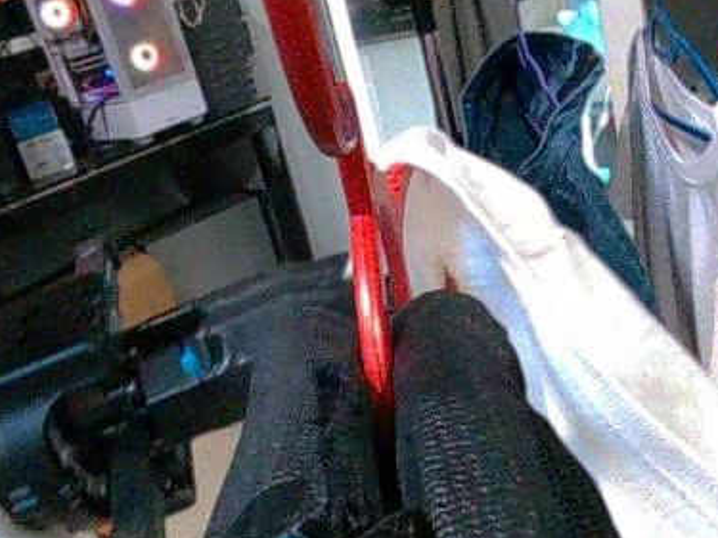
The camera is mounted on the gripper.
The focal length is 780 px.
Input: How far does the camera sit from pixel <163, 454>?
Output: 7.0 in
Input: How far does the camera sit from pixel <673, 79>?
Output: 23.4 in
Input: How far does the camera sit from pixel <397, 500>?
Output: 2.7 in
Input: How far does the camera sit from pixel <154, 412>?
Output: 6.8 in
Input: How far does the camera sit from pixel <625, 221>?
Output: 28.1 in
Input: How far does the camera sit from pixel <452, 322>?
Output: 3.3 in
Input: Taking 60 in as the threshold, is pixel <516, 41> beyond it from the camera? True or false?
Output: false
